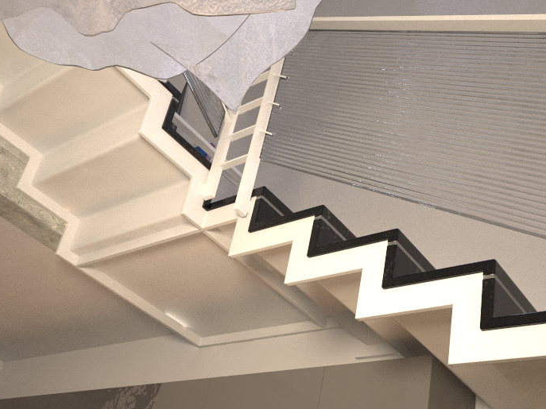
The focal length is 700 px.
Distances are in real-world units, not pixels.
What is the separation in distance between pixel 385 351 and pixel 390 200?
842 mm

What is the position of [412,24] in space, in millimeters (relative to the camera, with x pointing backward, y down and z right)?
(-2545, -617, 480)

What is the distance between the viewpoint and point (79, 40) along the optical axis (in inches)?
33.7

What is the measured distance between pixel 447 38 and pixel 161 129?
1058mm

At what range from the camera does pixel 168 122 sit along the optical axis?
8.88 feet

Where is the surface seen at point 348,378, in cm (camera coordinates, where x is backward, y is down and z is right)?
(-256, 64, 28)

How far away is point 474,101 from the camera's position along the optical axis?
2131 millimetres

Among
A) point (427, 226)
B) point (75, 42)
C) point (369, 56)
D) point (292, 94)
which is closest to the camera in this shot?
point (75, 42)

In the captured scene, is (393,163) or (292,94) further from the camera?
(292,94)

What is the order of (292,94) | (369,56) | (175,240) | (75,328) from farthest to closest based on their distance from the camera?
(75,328)
(175,240)
(292,94)
(369,56)

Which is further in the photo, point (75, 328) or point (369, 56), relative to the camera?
point (75, 328)

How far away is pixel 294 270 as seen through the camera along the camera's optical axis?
2.27 m

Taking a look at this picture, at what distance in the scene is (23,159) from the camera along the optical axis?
3156mm

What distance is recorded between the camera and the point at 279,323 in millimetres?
3417

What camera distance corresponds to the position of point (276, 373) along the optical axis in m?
2.80

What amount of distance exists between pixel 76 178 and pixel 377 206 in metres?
1.46

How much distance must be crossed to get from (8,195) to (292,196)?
1585 mm

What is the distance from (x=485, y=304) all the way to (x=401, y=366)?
777mm

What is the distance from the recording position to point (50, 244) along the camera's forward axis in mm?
3322

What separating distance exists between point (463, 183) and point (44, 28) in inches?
53.6

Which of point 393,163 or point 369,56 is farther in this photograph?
point 369,56

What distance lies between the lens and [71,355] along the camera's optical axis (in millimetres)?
4491

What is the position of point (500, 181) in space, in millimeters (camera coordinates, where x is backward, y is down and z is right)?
(-1895, -57, 593)
